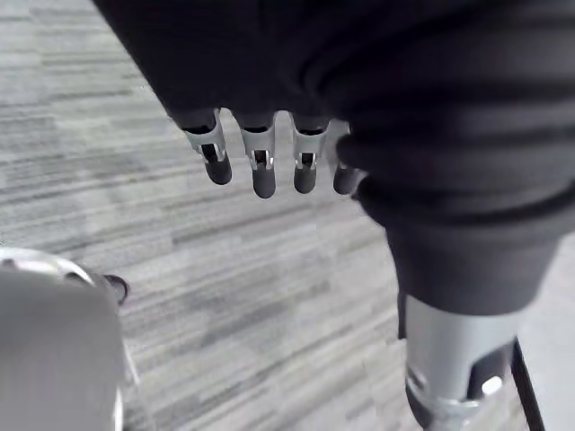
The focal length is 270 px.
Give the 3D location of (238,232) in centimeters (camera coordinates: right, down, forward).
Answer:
(-12.2, 1.7, 58.7)

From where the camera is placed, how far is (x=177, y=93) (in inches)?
3.37

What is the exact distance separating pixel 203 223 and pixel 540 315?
1014mm

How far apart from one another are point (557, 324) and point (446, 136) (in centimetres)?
109.2

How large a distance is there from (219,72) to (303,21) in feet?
0.107

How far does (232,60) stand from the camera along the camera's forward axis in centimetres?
7.1

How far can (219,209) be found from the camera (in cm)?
57.1

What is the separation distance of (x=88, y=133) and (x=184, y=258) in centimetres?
27.3

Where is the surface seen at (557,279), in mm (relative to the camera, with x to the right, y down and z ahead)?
(740, 156, 762)

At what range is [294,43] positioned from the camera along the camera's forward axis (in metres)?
0.059

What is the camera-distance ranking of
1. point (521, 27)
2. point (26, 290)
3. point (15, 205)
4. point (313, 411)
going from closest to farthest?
point (521, 27)
point (26, 290)
point (15, 205)
point (313, 411)

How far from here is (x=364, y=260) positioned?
28.88 inches

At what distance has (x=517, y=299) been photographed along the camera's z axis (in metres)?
0.061

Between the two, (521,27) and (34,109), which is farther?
(34,109)

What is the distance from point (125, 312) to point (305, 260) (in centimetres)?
37.4

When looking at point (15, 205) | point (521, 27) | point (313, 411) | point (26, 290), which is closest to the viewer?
point (521, 27)

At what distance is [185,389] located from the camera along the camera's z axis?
518 mm

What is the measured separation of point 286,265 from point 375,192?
22.52 inches

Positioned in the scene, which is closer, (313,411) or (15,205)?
(15,205)

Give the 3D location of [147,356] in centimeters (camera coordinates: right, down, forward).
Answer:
(-26.8, 24.0, 49.7)

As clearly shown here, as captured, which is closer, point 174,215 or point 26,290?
point 26,290

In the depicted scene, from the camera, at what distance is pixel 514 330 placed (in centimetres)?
6.8

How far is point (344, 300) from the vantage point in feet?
2.268
